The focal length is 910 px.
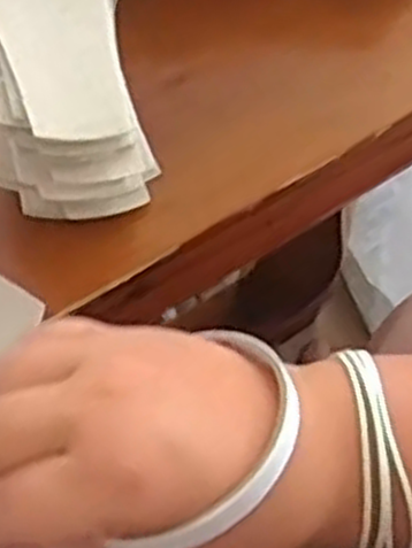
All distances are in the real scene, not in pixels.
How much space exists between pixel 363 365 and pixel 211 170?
0.569ft

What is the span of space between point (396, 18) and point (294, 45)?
5.9 cm

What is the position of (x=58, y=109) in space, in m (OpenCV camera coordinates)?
(-0.057, -0.064, 0.344)

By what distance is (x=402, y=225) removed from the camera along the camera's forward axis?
2.478 feet

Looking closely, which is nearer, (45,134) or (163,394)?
(163,394)

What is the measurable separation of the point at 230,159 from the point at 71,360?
199 mm

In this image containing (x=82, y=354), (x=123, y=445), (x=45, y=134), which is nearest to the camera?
(x=123, y=445)

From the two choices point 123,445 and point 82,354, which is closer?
point 123,445

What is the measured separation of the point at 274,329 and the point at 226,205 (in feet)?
1.234

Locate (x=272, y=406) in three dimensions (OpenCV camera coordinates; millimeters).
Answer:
(20, 42, 292)

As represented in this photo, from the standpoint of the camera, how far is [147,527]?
0.866ft

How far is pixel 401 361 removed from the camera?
1.050 feet

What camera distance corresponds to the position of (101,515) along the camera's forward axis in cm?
26.0

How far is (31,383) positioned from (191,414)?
2.02 inches

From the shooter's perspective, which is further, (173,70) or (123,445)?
(173,70)

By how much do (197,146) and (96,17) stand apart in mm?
106

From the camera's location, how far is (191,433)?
271 mm

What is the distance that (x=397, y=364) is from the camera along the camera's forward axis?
0.318 m

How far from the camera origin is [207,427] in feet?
0.904

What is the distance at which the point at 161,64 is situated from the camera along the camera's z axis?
1.539ft

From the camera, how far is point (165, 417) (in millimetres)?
271

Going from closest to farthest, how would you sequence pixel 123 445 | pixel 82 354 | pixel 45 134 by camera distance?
pixel 123 445 → pixel 82 354 → pixel 45 134

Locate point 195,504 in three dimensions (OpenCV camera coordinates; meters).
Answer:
(-0.004, 0.067, 0.267)
